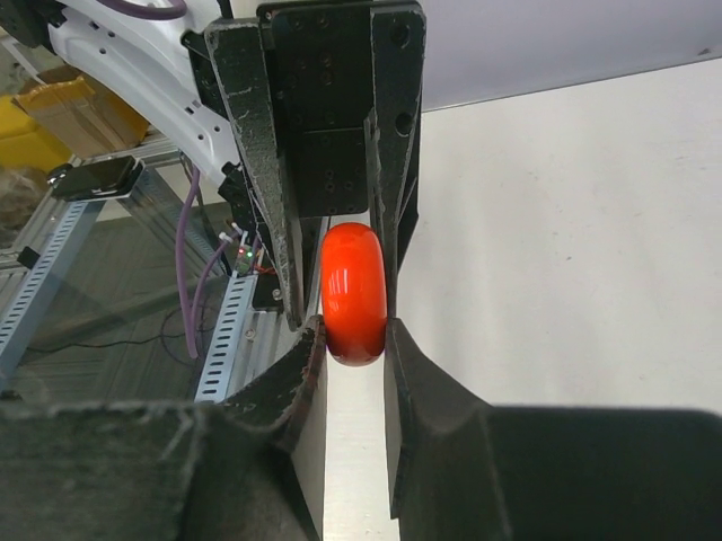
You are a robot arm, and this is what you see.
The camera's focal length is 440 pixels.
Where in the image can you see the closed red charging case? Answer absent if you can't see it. 355,293
